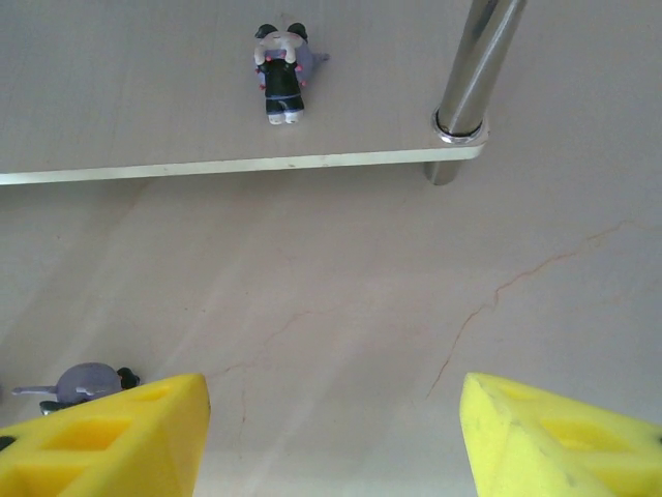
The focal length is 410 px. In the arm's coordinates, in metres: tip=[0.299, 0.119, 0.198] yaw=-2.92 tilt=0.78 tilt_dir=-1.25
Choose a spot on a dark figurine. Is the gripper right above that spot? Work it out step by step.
Dark figurine: at (286, 62)
Spot straight below the gripper: (358, 384)
Gap right in the picture ≈ -0.037 m
Gap up in the picture ≈ 0.177 m
Picture right, in the arm's axes = (cos(yaw), sin(yaw)) = (cos(-2.92), sin(-2.92)) = (-0.976, -0.220)
Picture up, in the arm's axes = (-sin(yaw), cos(yaw)) = (0.220, -0.976)
Move = gap right × picture right + gap up × picture up = -0.037 × (-0.976, -0.220) + 0.177 × (0.220, -0.976) = (0.075, -0.165) m
New position = tip + move = (0.299, 0.119) + (0.075, -0.165) = (0.374, -0.046) m
Distance to move = √(0.075² + (-0.165)²) = 0.181 m
Lined up (within 0.02 m)? 0.181 ≥ 0.02, so no
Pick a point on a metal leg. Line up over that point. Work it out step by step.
Metal leg: at (490, 26)
Spot straight below the gripper: (358, 384)
Gap right in the picture ≈ 0.062 m
Gap up in the picture ≈ 0.149 m
Picture right, in the arm's axes = (cos(yaw), sin(yaw)) = (cos(-2.92), sin(-2.92)) = (-0.976, -0.220)
Picture up, in the arm's axes = (-sin(yaw), cos(yaw)) = (0.220, -0.976)
Move = gap right × picture right + gap up × picture up = 0.062 × (-0.976, -0.220) + 0.149 × (0.220, -0.976) = (-0.028, -0.159) m
New position = tip + move = (0.299, 0.119) + (-0.028, -0.159) = (0.271, -0.040) m
Distance to move = √((-0.028)² + (-0.159)²) = 0.161 m
Lined up to begin with (within 0.02 m)? 0.161 ≥ 0.02, so no
